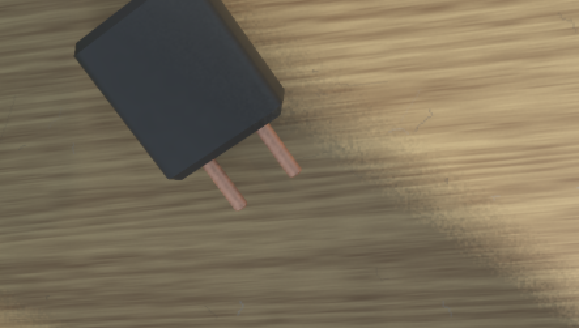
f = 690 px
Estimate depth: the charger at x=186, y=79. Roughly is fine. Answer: 7 inches
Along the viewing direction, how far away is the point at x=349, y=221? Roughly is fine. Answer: 9 inches
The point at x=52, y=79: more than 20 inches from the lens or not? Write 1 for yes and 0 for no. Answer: 0
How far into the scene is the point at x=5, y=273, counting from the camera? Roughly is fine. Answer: 9 inches
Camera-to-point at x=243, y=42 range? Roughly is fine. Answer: 7 inches
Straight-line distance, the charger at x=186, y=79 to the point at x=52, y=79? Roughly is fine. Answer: 2 inches
